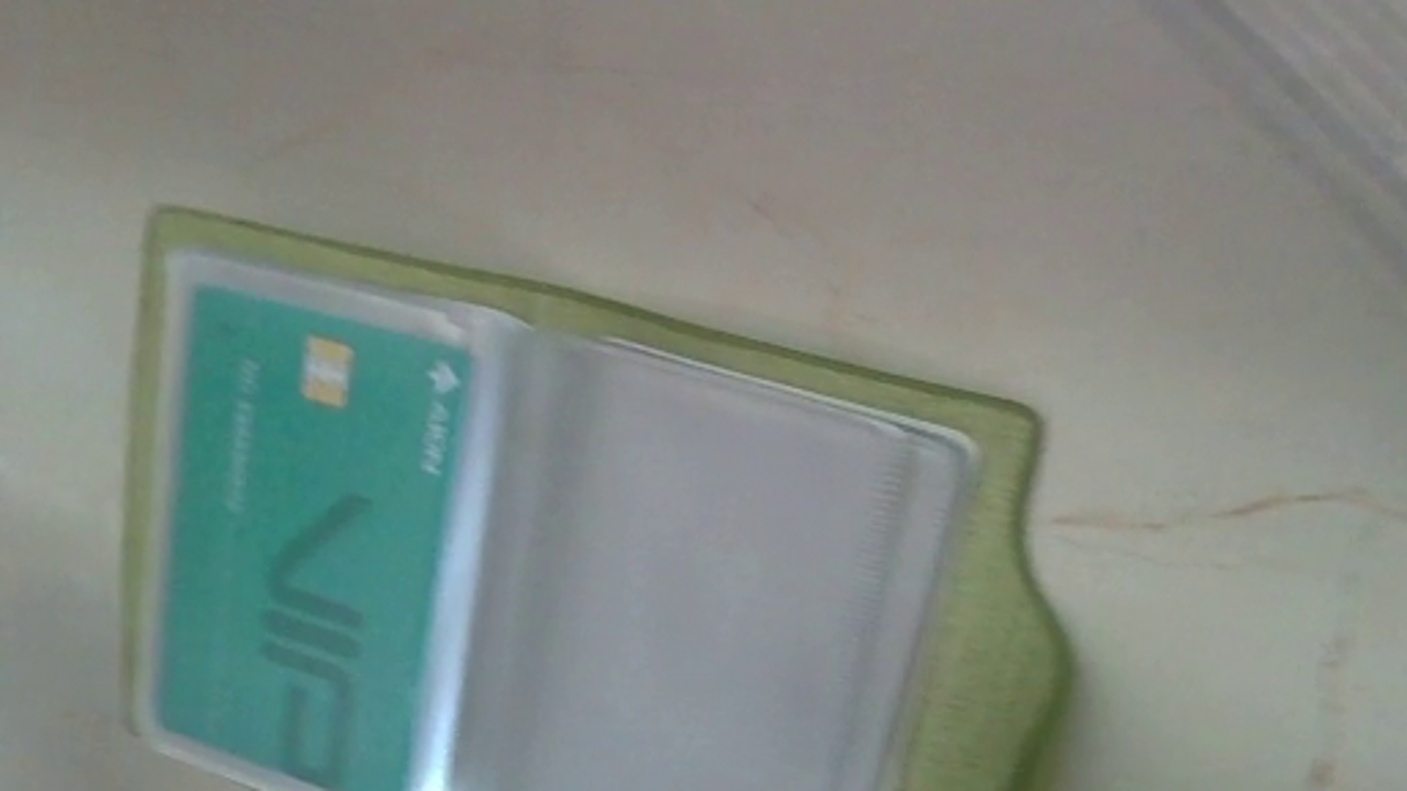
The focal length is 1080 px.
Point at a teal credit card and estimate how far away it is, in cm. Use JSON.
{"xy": [318, 425], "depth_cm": 18.1}
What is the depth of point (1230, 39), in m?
0.128
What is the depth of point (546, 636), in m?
0.186
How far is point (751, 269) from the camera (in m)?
0.163
